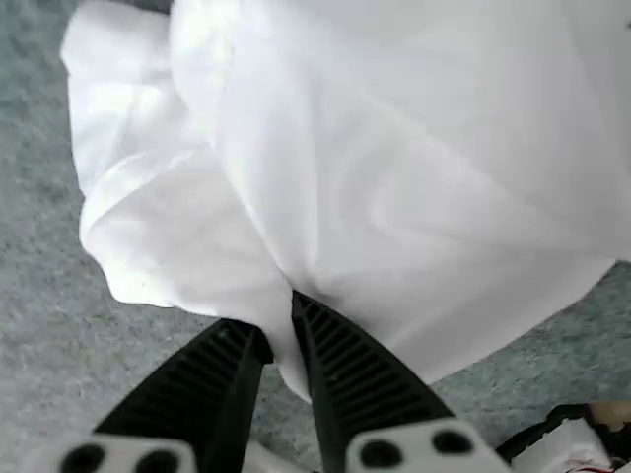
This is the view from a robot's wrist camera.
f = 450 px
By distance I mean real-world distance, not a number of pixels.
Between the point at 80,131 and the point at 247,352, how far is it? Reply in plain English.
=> Taking depth into account, the point at 247,352 and the point at 80,131 are 8.9 centimeters apart.
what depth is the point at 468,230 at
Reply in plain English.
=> The camera is separated from the point at 468,230 by 15.5 centimeters.
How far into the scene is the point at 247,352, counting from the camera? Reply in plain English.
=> The camera sees the point at 247,352 at a depth of 10.6 centimeters.
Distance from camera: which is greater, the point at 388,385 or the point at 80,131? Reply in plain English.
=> Comparing the point at 388,385 with the point at 80,131, the object at greater depth is the point at 80,131.
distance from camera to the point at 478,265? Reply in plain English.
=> The scene depth at the point at 478,265 is 16.1 centimeters.
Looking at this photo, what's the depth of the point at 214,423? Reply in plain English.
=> From the look of it, the point at 214,423 is 8.3 centimeters from the camera.
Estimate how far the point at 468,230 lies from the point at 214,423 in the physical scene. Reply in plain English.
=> In the real scene, the point at 214,423 and the point at 468,230 are separated by 10.9 centimeters, point to point.
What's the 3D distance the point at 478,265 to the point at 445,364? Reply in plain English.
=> The distance separating the point at 478,265 and the point at 445,364 is roughly 4.1 centimeters.
